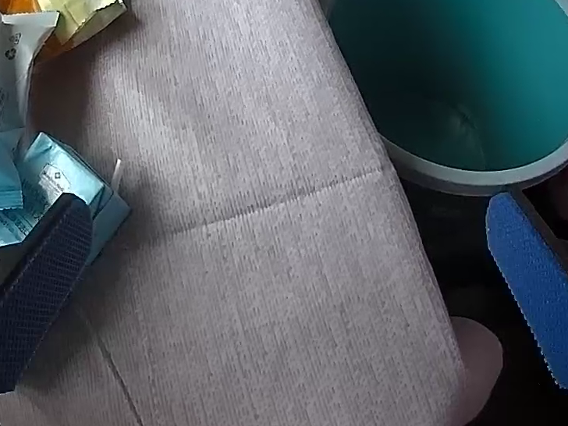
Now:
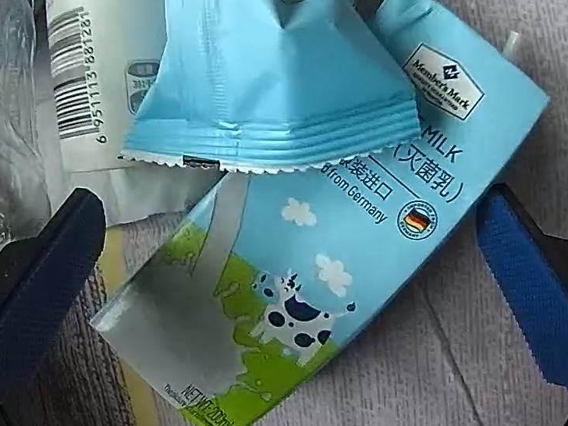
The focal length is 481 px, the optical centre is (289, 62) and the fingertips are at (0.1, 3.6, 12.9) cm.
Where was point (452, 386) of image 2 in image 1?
[115, 385]
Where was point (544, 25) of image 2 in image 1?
[155, 157]
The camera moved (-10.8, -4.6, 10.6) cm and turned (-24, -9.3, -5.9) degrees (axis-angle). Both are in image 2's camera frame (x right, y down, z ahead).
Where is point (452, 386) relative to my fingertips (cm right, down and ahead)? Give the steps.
In image 1: (115, 385)
Lens distortion: noticeable, but triangulation still works here
Without the rotation = (115, 385) rotated by (24, 9.3, 5.9) degrees = (202, 127)
Disparity in y = 127 − 386 = -259 px
Pixels from centre = 127 − 62 = 65 px
Depth = (focal length × move down − pixels from centre × move ahead) / disparity = (481 × (-4.6) − 65 × 10.6) / (-259) = (-2212.6 − 689) / (-259) = -2901.6 / (-259) = 11.2 cm
Right of the camera ≈ 4.8 cm
Down from the camera ≈ 9.6 cm
From the fingertips = (right, down, depth) − fingertips = (4.8, 9.6, 11.2) − (0.1, 3.6, 12.9) = (4.7, 6.0, -1.7) cm
Between the fingers? no
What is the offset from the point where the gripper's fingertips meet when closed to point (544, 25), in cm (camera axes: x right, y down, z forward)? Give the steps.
In image 1: (155, 157)
Lens distortion: too large to triangulate
Depth by eye ≈ 13.6 cm
Right of the camera ≈ 8.1 cm
Down from the camera ≈ -1.2 cm
From the fingertips = (right, down, depth) − fingertips = (8.1, -1.2, 13.6) − (0.1, 3.6, 12.9) = (8.0, -4.8, 0.7) cm
Between the fingers? no
